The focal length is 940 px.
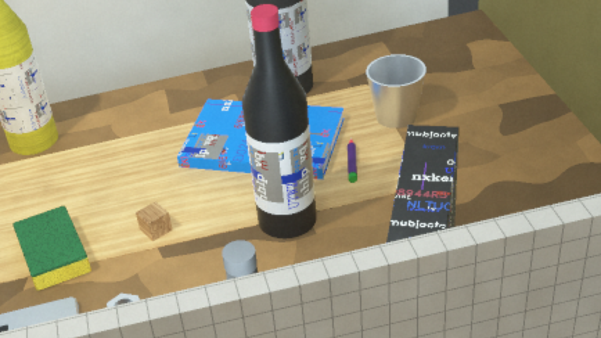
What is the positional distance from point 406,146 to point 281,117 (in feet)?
0.52

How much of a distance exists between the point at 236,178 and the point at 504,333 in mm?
655

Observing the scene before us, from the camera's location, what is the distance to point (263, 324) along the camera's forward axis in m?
0.62

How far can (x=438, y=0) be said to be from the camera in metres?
1.79

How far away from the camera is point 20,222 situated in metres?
1.21

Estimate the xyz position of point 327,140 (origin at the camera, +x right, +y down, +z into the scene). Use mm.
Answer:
(36, -39, 1314)

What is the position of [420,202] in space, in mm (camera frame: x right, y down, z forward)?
(115, 33, 924)

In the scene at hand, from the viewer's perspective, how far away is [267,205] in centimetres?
116.3

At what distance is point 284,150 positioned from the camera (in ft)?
3.62

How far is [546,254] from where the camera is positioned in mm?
653

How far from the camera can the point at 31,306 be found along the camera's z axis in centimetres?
111.0

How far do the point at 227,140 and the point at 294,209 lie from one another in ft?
0.70

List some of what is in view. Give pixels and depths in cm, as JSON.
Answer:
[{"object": "cup", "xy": [400, 99], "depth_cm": 131.5}, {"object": "block", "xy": [154, 220], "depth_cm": 118.9}]

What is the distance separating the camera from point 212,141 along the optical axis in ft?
4.37
